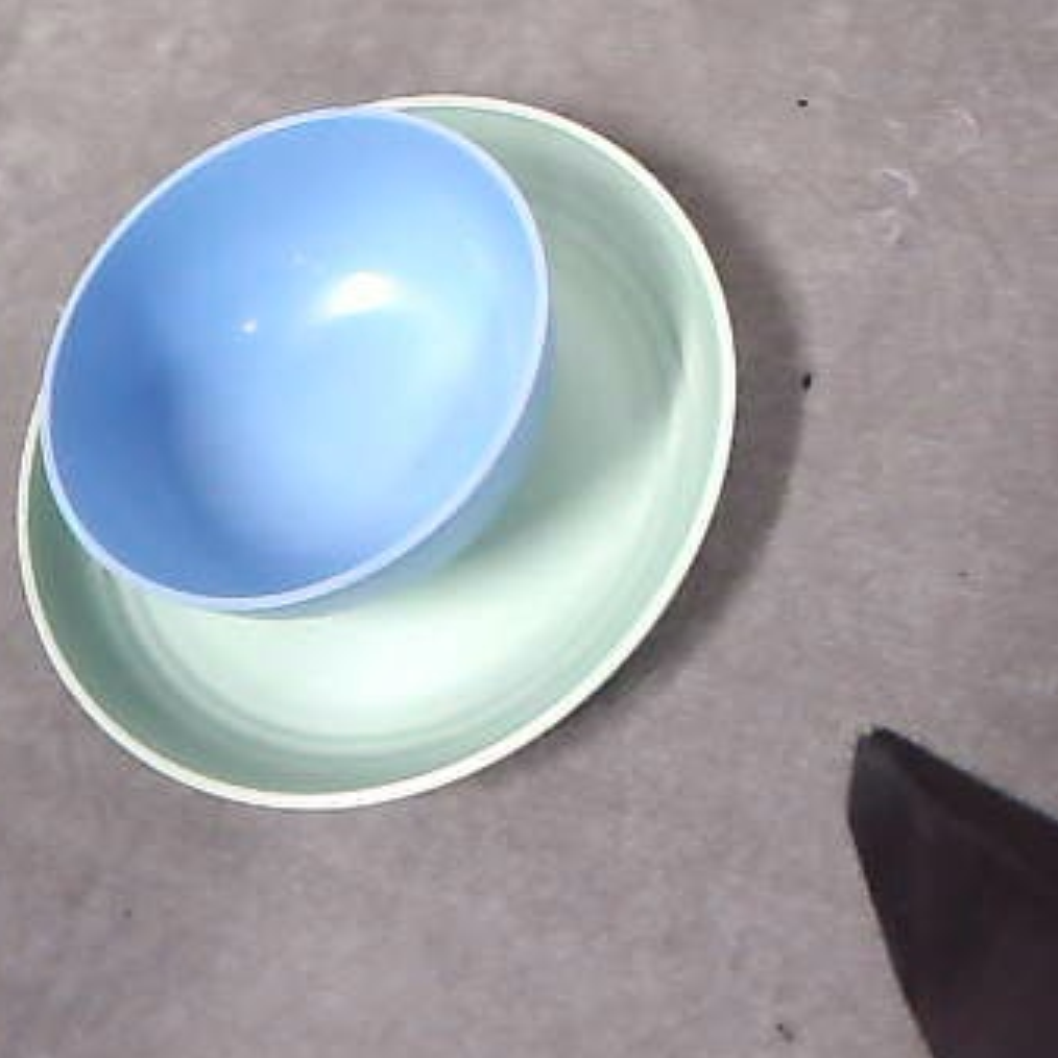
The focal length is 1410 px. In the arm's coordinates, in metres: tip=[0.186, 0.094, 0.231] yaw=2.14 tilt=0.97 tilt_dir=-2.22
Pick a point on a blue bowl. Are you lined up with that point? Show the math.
Blue bowl: pixel (295, 380)
Where the gripper would land, going straight down: (800, 1052)
Gap right in the image ≈ -0.108 m
Gap up in the image ≈ 0.178 m
Image right, in the arm's axes = (cos(yaw), sin(yaw)) = (cos(2.14), sin(2.14)) = (-0.539, 0.842)
Image up, in the arm's axes = (-sin(yaw), cos(yaw)) = (-0.842, -0.539)
Move = gap right × image right + gap up × image up = -0.108 × (-0.539, 0.842) + 0.178 × (-0.842, -0.539) = (-0.092, -0.187) m
Goal = tip + move = (0.186, 0.094) + (-0.092, -0.187) = (0.094, -0.093) m
Length of the move = √((-0.092)² + (-0.187)²) = 0.208 m
Lined up (within 0.02 m)? 0.208 ≥ 0.02, so no
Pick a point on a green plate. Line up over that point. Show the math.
Green plate: pixel (386, 696)
Where the gripper would land, going straight down: (800, 1052)
Gap right in the image ≈ -0.085 m
Gap up in the image ≈ 0.084 m
Image right, in the arm's axes = (cos(yaw), sin(yaw)) = (cos(2.14), sin(2.14)) = (-0.539, 0.842)
Image up, in the arm's axes = (-sin(yaw), cos(yaw)) = (-0.842, -0.539)
Move = gap right × image right + gap up × image up = -0.085 × (-0.539, 0.842) + 0.084 × (-0.842, -0.539) = (-0.025, -0.117) m
Goal = tip + move = (0.186, 0.094) + (-0.025, -0.117) = (0.161, -0.023) m
Length of the move = √((-0.025)² + (-0.117)²) = 0.120 m
Lined up before moving (within 0.02 m)? 0.120 ≥ 0.02, so no
